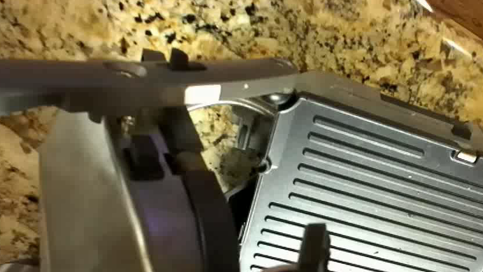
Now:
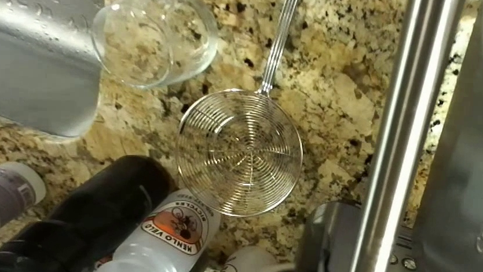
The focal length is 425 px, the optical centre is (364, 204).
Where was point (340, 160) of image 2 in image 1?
[20, 217]
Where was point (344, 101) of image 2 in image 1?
[9, 154]
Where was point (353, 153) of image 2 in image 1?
[34, 210]
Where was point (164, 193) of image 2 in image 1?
out of view
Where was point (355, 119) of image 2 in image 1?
[28, 174]
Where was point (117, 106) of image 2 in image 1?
out of view
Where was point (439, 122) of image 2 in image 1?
hidden
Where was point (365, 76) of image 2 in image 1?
[30, 129]
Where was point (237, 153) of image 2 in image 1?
out of view
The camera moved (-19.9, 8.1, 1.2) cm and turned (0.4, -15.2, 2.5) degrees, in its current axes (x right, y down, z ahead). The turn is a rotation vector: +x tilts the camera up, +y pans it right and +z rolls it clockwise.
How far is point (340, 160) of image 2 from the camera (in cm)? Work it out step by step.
Same point in image 1: (20, 217)
Lens distortion: small
With the camera's turn undone = (20, 217) rotated by (-0.4, 15.2, -2.5) degrees = (177, 228)
Parallax in x = 177 - 340 = -163 px
Pixels from centre = 177 - 364 = -187 px
Depth = (focal length * move right - pixels from centre * move ahead) / parallax = (425 * (-19.9) - (-187) * 1.2) / (-163) = (-8457.5 - (-224.4)) / (-163) = -8233.1 / (-163) = 50.5 cm
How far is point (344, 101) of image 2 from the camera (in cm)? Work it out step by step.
Same point in image 1: (9, 154)
Lens distortion: small
With the camera's turn undone = (9, 154) rotated by (-0.4, 15.2, -2.5) degrees = (168, 175)
Parallax in x = 168 - 344 = -176 px
Pixels from centre = 168 - 364 = -196 px
Depth = (focal length * move right - pixels from centre * move ahead) / parallax = (425 * (-19.9) - (-196) * 1.2) / (-176) = (-8457.5 - (-235.2)) / (-176) = -8222.3 / (-176) = 46.7 cm
